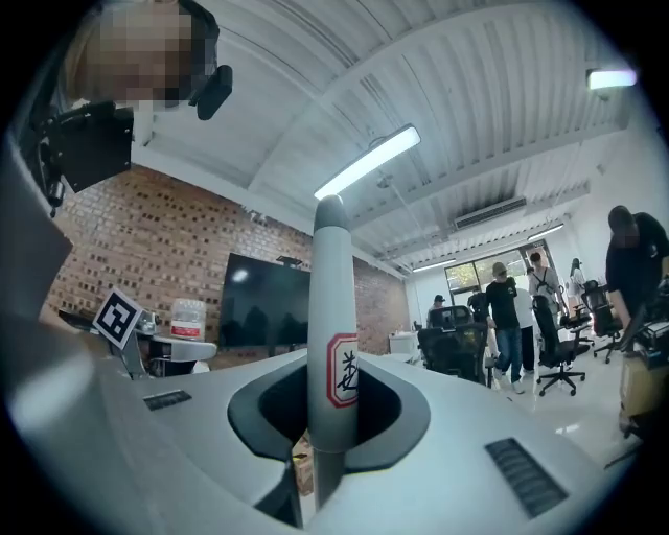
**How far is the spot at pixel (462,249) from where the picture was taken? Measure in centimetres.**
Approx. 414.9 centimetres.

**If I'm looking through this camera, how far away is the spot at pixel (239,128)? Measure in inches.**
Approx. 49.6 inches.

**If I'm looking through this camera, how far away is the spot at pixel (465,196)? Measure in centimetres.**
Approx. 224.0 centimetres.

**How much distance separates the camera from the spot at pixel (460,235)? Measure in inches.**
Approx. 107.7 inches.

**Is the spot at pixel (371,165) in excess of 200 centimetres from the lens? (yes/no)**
No.

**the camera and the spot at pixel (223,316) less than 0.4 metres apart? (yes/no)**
No.

